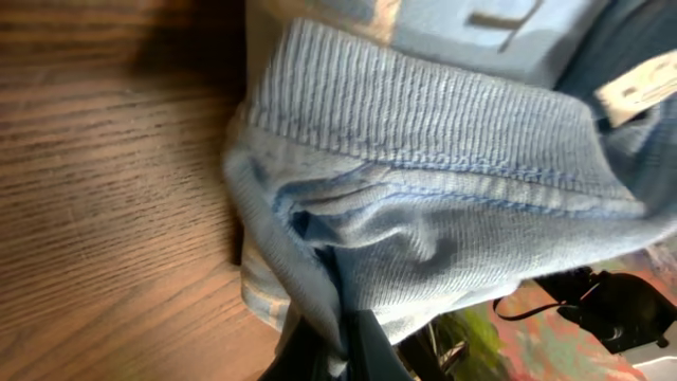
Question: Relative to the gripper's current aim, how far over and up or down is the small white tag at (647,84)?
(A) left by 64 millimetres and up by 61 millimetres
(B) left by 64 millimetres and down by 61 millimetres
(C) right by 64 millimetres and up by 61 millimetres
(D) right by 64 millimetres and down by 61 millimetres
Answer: (C) right by 64 millimetres and up by 61 millimetres

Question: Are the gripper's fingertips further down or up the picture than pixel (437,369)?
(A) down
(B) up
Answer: (B) up

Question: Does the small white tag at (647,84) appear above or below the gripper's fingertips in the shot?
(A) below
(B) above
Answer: (B) above

